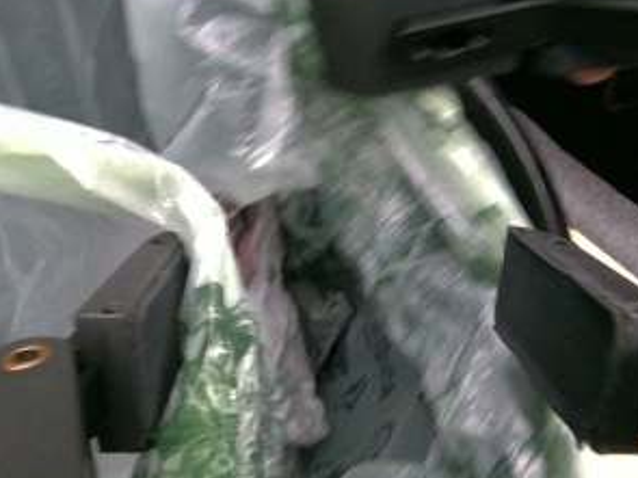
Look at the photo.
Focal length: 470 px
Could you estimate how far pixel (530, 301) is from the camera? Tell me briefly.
I'd estimate 9.4 centimetres.

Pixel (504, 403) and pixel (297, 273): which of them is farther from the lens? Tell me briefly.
Pixel (297, 273) is further.

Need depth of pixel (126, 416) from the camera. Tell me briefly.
About 6.9 centimetres.

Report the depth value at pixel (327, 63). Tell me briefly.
Maybe 10.5 centimetres.

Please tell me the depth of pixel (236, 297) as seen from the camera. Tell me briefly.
8.7 centimetres.

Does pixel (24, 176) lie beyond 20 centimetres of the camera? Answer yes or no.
No.

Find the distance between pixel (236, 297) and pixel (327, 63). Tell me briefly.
Straight line: 5.6 centimetres.

